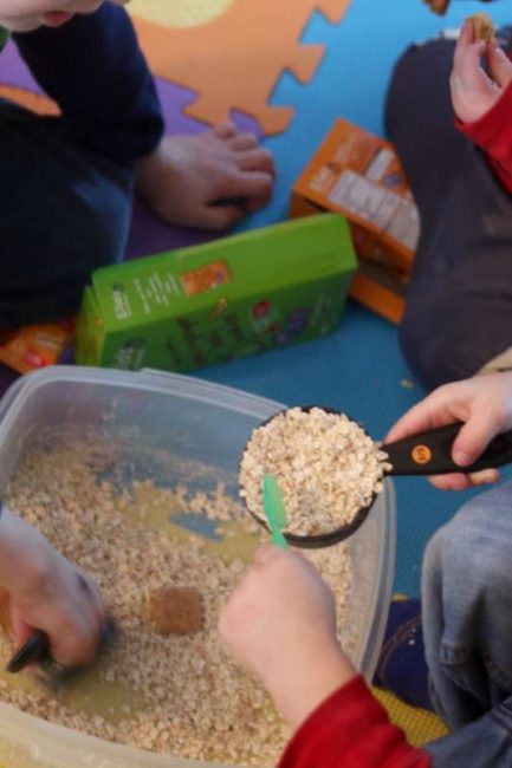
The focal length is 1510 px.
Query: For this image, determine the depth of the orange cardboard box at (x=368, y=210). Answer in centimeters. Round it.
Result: Approximately 115 centimeters.
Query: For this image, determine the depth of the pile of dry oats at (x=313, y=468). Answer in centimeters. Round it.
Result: Approximately 88 centimeters.
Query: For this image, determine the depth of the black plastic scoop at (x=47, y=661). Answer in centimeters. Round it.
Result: Approximately 94 centimeters.
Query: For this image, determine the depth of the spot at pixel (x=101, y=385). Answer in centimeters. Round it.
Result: Approximately 101 centimeters.
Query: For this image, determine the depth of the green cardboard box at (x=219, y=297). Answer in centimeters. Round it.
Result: Approximately 107 centimeters.
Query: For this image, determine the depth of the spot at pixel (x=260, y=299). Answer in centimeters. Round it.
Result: Approximately 108 centimeters.
